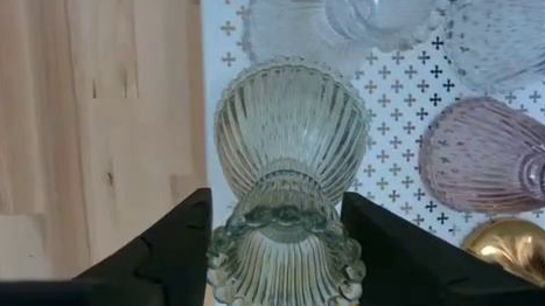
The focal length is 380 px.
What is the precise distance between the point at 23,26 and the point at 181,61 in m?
0.134

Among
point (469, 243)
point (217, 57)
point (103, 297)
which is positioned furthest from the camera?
point (469, 243)

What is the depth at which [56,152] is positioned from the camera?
0.314 m

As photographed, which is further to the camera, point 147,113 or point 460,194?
point 147,113

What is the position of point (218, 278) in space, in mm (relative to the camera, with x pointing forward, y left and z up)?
(89, 13, -29)

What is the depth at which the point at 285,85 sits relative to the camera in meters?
0.131

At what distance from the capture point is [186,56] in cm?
32.7

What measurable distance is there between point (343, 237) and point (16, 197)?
0.326m

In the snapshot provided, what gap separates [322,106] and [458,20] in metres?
0.144

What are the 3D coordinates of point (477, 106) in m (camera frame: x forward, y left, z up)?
(0.226, -0.117, 0.027)

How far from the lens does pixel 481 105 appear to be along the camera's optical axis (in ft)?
0.742

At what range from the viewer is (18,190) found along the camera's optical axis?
1.021 ft

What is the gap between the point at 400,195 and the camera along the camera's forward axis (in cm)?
23.4

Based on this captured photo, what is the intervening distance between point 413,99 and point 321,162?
128 millimetres

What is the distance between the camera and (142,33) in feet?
1.041

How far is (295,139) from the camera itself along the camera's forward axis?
0.123 meters

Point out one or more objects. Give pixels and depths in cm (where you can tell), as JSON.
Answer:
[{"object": "pink vase", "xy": [500, 158], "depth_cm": 20.3}, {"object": "greenish ribbed glass vase", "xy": [285, 182]}]

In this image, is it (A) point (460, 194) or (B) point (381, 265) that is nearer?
(B) point (381, 265)
